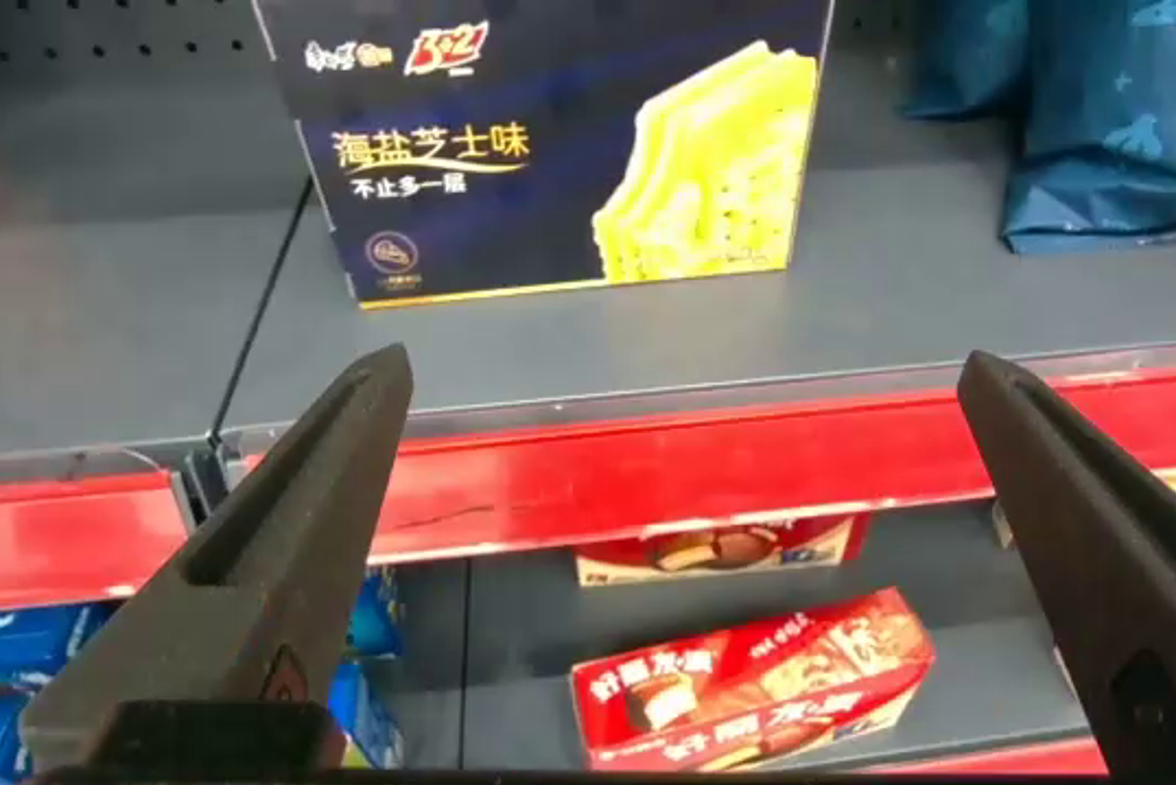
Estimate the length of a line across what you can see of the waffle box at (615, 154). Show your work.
Actual span ≈ 20.3 cm
Edge pixels: (307, 154), (805, 154)
Span in the image = 805 - 307 = 498 px
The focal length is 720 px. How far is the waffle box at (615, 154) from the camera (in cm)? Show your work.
Distance from the camera = focal length * actual span / span in the image = 720 * 20.3 / 498 = 29.3 cm
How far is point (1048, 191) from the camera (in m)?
0.351
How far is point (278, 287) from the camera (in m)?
0.321
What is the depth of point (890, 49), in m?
0.517
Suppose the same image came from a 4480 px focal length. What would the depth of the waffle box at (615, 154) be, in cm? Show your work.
Distance from the camera = focal length * actual span / span in the image = 4480 * 20.3 / 498 = 182.6 cm
